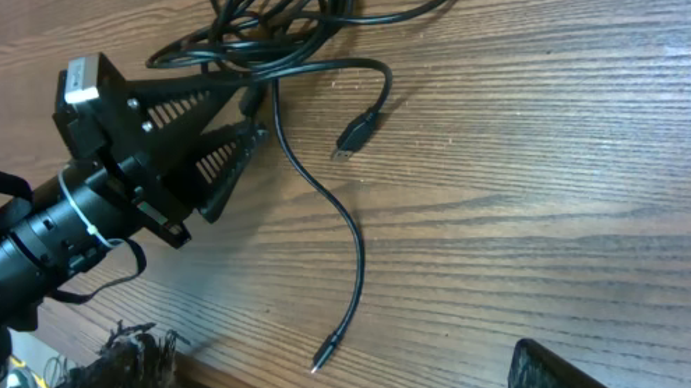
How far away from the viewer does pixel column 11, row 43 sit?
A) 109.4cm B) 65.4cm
B)
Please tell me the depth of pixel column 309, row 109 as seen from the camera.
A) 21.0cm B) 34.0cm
B)
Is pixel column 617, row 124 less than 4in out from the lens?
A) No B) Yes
A)
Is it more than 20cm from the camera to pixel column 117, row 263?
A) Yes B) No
A)
